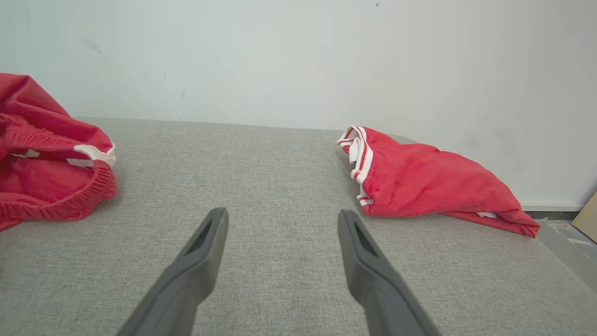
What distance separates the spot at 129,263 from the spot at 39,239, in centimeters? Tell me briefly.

Just about 7.3 centimetres.

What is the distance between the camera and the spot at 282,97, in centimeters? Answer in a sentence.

The depth is 62.9 centimetres.

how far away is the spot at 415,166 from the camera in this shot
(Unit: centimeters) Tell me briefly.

Depth: 30.9 centimetres.

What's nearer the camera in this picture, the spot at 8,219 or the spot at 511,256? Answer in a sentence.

The spot at 8,219 is closer to the camera.

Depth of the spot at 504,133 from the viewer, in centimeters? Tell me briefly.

Roughly 76.2 centimetres from the viewpoint.

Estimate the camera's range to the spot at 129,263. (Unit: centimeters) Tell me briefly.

18.9 centimetres from the camera.

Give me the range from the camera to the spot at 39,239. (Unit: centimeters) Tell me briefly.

Around 19.1 centimetres.

